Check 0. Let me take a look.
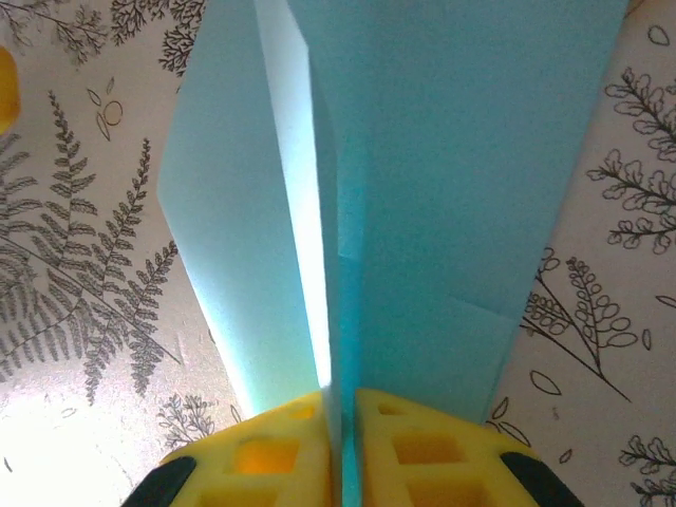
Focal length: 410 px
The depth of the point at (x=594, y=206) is 3.2 in.
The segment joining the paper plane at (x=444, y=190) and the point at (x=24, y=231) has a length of 5.2 in.
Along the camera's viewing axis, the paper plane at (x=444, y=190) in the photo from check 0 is 3.4 in out.
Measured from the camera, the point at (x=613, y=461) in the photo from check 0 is 3.1 in away.
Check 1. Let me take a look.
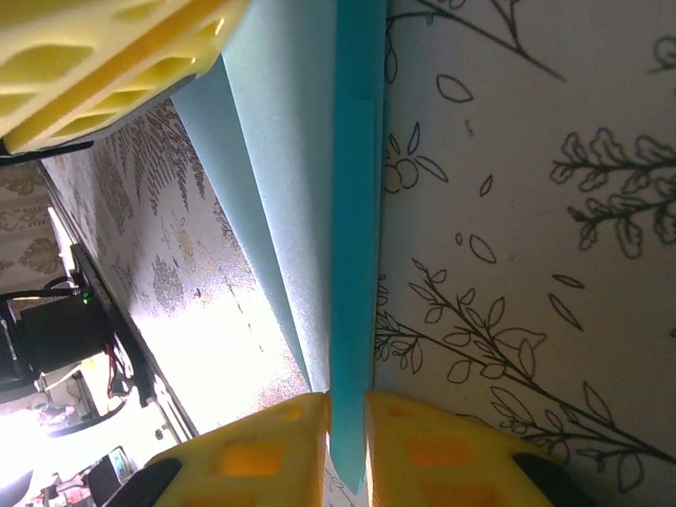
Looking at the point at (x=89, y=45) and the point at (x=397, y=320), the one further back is the point at (x=397, y=320).
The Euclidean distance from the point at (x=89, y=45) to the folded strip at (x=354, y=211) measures 1.8 in.
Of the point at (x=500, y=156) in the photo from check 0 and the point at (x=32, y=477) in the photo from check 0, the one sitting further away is the point at (x=32, y=477) in the photo from check 0.
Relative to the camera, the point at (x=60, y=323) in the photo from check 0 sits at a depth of 4.9 in.
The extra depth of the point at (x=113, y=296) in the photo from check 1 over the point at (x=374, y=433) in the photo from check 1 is 11.5 in.
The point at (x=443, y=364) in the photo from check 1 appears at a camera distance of 3.0 in.
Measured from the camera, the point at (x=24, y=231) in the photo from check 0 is 5.2 in away.
